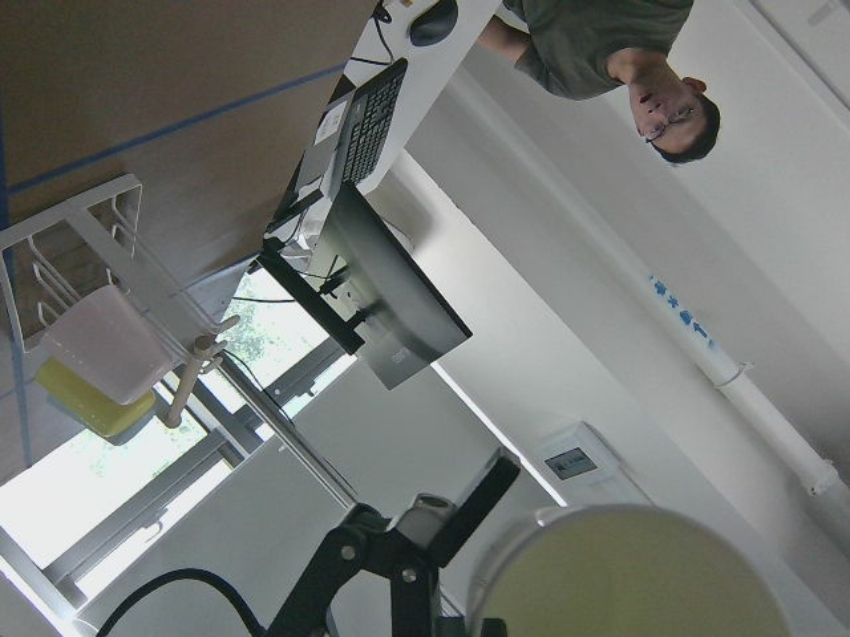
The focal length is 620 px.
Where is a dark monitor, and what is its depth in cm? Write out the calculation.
Position in the image: (379, 291)
Edges: (322, 228), (430, 363)
Apparent size = √((430 - 322)² + (363 - 228)²) = 173 px
Physical size ≈ 31.1 cm
Distance from the camera = focal length × physical size / apparent size = 620 × 31.1 / 173 = 111.5 cm
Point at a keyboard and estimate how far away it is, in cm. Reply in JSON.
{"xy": [373, 102], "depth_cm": 114.3}
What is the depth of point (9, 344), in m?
0.650
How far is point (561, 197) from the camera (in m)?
2.425
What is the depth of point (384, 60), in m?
1.063
